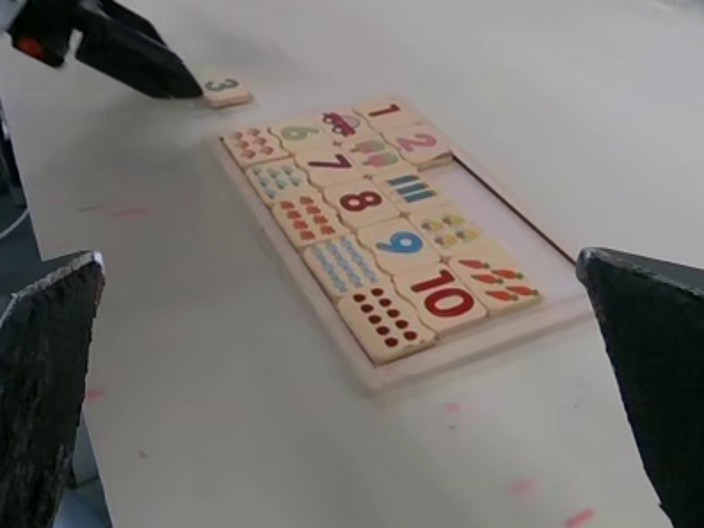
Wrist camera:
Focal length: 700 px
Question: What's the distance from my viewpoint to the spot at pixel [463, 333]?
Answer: Around 284 mm.

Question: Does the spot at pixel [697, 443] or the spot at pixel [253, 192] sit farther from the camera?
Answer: The more distant is the spot at pixel [253, 192].

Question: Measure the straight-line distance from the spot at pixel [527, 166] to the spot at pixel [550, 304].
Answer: Roughly 110 mm.

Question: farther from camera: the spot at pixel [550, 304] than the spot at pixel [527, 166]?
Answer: No

